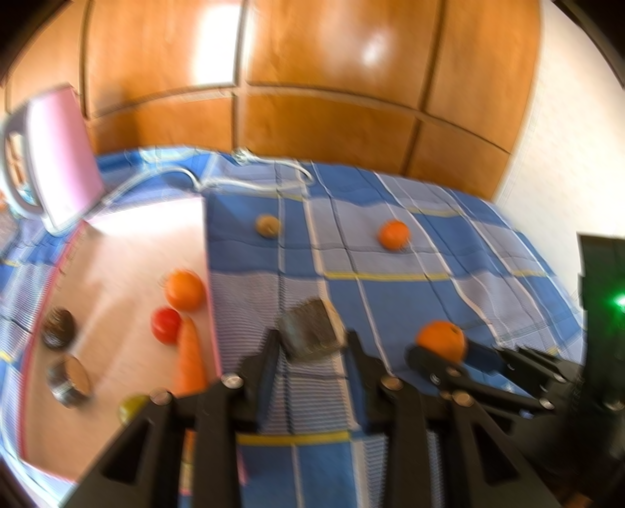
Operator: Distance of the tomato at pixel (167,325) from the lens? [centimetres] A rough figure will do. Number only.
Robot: 15
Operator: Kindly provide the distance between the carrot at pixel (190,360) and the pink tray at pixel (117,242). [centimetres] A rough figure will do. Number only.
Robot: 21
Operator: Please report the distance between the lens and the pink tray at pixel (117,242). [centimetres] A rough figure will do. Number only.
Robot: 23
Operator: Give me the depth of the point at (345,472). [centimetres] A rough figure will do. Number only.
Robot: 11
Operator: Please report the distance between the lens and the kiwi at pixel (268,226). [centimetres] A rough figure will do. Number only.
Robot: 27
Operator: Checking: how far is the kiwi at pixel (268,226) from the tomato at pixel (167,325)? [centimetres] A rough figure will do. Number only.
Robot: 16
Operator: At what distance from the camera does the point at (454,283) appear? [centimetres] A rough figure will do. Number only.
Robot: 26
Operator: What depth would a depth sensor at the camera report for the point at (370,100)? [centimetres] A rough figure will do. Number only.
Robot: 39
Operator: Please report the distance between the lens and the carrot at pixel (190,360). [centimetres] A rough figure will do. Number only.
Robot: 13
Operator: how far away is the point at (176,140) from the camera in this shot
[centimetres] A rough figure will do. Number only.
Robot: 38
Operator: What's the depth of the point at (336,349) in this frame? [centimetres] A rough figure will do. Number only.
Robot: 10
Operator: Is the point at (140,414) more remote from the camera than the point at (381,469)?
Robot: no
